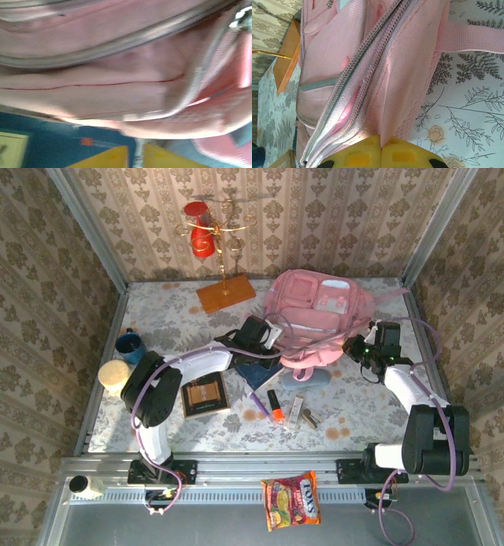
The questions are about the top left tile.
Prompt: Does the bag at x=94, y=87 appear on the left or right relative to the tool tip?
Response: left

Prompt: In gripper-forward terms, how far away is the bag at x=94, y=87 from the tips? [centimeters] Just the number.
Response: 2.9

